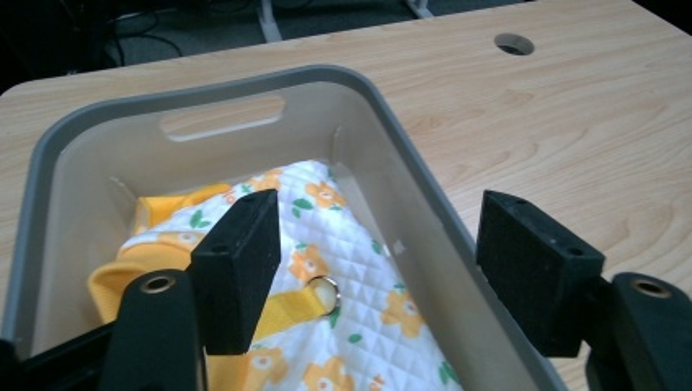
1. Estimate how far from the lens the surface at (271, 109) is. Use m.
0.261
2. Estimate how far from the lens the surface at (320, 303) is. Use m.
0.214
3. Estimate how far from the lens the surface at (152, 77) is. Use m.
0.358
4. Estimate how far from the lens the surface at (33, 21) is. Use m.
1.062
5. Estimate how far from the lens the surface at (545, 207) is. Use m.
0.292
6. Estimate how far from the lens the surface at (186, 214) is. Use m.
0.220
